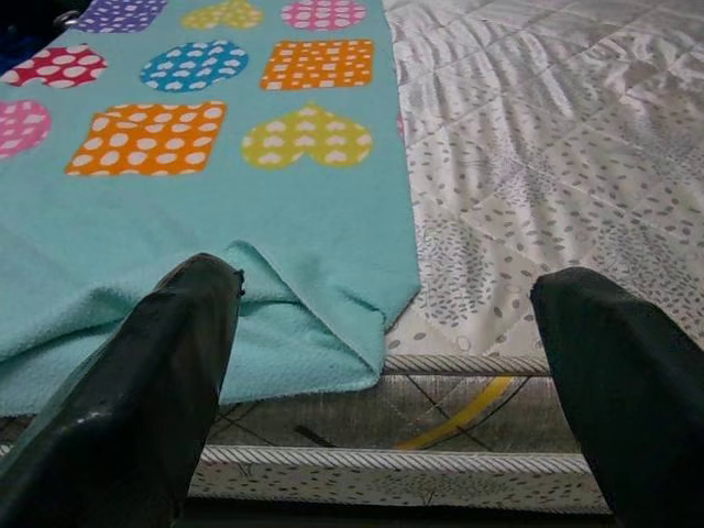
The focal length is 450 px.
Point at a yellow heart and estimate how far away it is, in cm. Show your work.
Pixel: (333, 140)
Endpoints: (244, 137), (369, 133)
Size in the image = √((369 - 244)² + (137 - 133)²) = 125 px
Real size ≈ 12.8 cm
Depth = focal length × real size / size in the image = 450 × 12.8 / 125 = 46.1 cm
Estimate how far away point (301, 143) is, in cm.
44.9
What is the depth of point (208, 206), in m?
0.39
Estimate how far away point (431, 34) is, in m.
0.64
